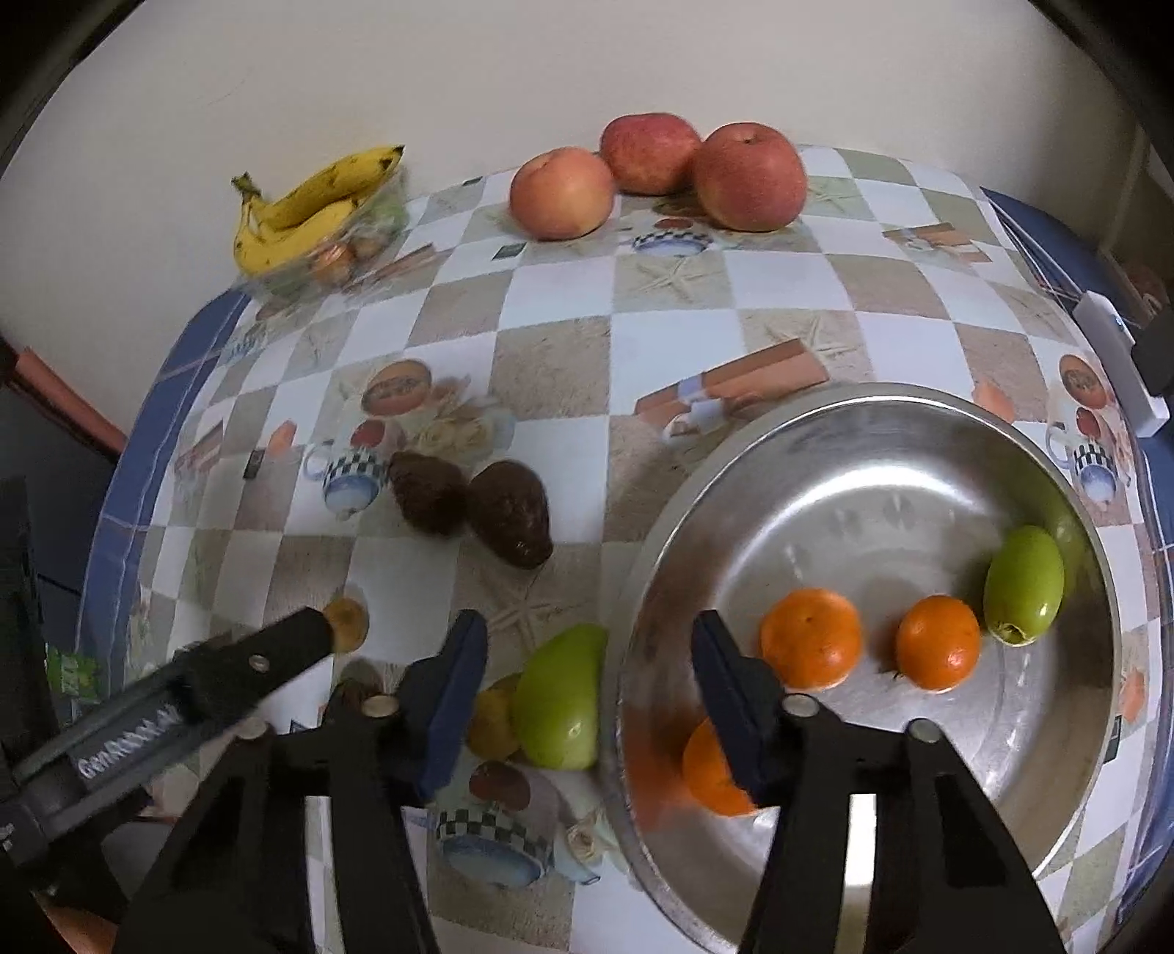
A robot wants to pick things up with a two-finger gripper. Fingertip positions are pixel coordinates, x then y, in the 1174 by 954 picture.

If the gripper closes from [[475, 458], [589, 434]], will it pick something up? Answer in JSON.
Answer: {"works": false, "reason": "misses"}

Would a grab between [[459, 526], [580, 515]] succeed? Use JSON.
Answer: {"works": true}

